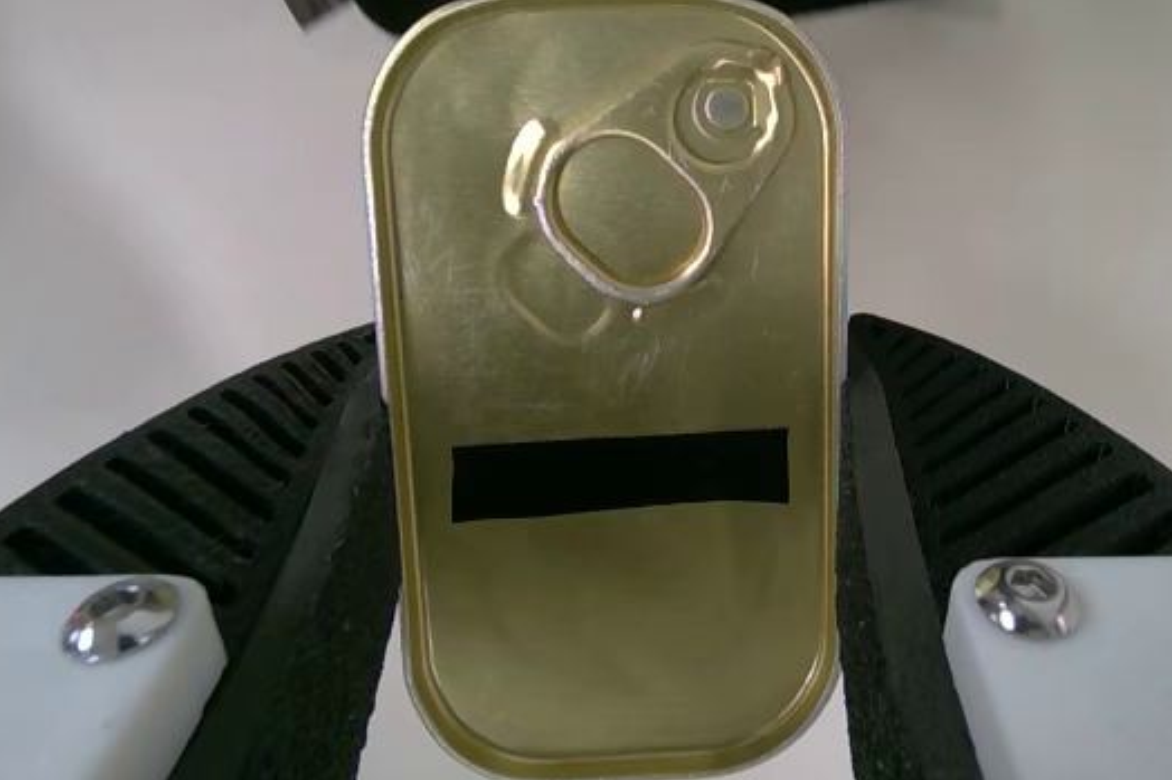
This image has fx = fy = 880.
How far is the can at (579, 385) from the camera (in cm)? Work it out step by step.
Physical span ≈ 5.3 cm
Opposite edges: (386, 390), (840, 379)
Span in pixels = √((840 − 386)² + (390 − 379)²) = 454 px
Distance from the camera = focal length × physical span / span in pixels = 880 × 5.3 / 454 = 10.3 cm
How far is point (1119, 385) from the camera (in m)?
0.256
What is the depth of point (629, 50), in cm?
10.1
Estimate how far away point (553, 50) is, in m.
0.100
